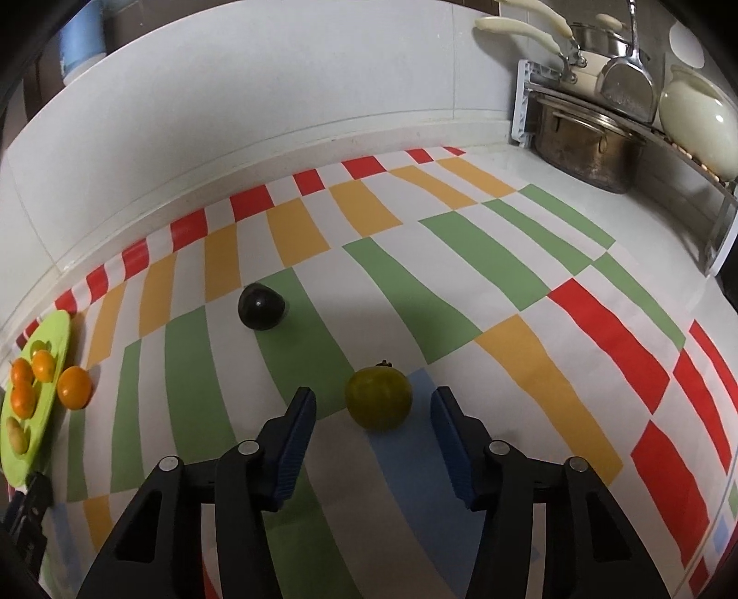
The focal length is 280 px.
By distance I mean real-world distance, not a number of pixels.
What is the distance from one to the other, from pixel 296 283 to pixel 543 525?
19.5cm

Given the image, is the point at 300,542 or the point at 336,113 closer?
the point at 300,542

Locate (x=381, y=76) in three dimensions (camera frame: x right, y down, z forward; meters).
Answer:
(0.010, -0.290, 0.251)

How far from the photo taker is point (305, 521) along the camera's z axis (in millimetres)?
93

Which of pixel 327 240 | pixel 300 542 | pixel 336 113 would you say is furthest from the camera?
pixel 336 113

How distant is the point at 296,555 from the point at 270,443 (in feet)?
0.193

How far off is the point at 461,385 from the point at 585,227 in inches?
8.44

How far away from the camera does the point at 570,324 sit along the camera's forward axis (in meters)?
0.146

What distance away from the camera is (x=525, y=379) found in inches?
5.01

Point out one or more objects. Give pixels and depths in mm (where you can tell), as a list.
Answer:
- yellow-green fruit [379, 403]: 106 mm
- plate [58, 332]
- metal pot [586, 143]: 256 mm

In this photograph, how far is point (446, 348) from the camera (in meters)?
0.144

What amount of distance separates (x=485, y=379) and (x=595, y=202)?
1.015ft

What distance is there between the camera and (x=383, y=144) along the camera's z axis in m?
0.305

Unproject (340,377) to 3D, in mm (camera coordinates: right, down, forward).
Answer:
(-16, 30, 137)

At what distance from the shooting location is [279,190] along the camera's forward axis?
0.883ft

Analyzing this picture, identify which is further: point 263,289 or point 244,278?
point 244,278

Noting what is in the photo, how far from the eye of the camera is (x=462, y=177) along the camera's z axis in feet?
0.910

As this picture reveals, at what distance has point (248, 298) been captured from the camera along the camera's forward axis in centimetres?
14.8
